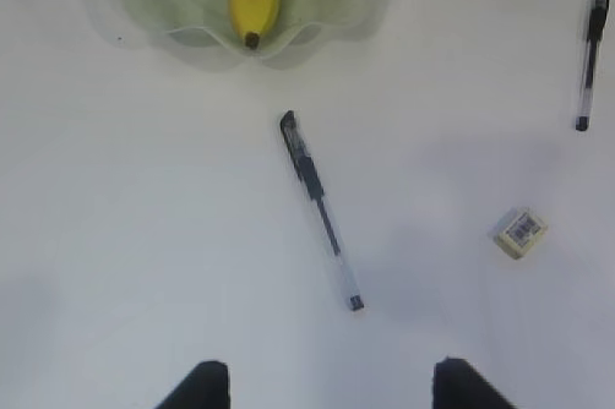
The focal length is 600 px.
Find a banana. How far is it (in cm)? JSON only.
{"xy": [254, 0], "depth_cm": 41.3}
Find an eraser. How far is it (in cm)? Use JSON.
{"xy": [520, 230], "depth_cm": 42.5}
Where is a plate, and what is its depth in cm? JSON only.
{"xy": [333, 21], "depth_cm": 46.5}
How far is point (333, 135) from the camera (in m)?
0.441
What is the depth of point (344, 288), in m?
0.409
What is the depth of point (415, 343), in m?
0.404
